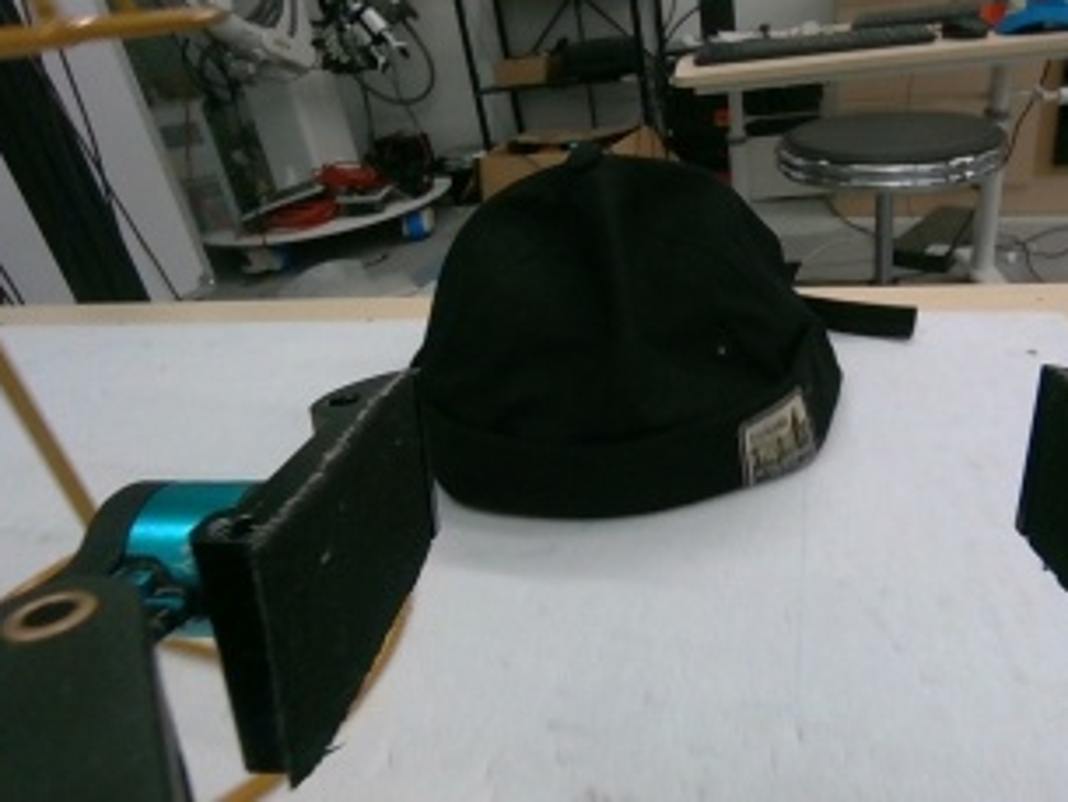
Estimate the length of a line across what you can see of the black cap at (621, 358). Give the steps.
Real size ≈ 14.3 cm
Edge pixels: (571, 158), (659, 508)
Size in pixels = √((659 - 571)² + (508 - 158)²) = 361 px
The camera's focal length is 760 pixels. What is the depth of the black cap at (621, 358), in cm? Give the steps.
Depth = focal length × real size / size in pixels = 760 × 14.3 / 361 = 30.1 cm
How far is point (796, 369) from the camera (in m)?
0.289
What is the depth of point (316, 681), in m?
0.071
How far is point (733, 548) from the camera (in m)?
0.258
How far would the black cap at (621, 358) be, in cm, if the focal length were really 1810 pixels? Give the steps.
Depth = focal length × real size / size in pixels = 1810 × 14.3 / 361 = 71.7 cm
